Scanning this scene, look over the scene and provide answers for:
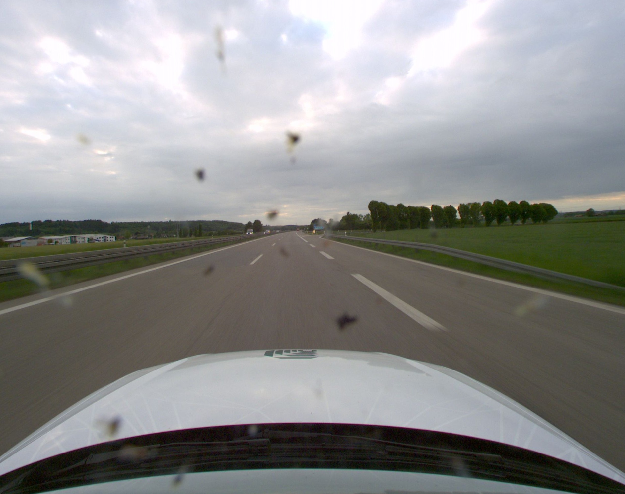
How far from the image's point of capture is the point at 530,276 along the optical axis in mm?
9355

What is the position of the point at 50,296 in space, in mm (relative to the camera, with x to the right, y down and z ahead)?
(-6486, 1217, 7509)

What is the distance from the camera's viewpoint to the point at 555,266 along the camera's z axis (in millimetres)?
9173

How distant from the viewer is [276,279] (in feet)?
33.3

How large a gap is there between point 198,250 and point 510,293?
21241 millimetres

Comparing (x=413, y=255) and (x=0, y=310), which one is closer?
(x=0, y=310)

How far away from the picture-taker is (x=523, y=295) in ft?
24.6

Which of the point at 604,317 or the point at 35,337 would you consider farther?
the point at 604,317

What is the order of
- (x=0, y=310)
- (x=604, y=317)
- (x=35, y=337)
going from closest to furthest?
(x=35, y=337) → (x=604, y=317) → (x=0, y=310)

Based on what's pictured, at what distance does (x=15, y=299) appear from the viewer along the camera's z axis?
23.7 ft

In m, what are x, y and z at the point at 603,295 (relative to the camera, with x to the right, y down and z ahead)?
(5.84, 0.95, 7.11)

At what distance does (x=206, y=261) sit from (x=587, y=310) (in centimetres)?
1475

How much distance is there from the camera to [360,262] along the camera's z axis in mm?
15015

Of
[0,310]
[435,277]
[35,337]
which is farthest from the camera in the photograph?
[435,277]

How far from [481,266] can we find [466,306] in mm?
5793

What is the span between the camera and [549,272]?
29.4 ft

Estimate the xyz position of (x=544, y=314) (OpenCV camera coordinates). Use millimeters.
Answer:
(3930, 1118, 5951)

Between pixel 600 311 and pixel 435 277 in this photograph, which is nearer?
pixel 600 311

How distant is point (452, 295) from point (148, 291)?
24.1 ft

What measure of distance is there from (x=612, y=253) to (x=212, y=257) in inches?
864

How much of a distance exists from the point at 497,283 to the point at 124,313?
9049mm

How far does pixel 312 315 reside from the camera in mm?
5770

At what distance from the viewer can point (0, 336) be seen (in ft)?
14.9
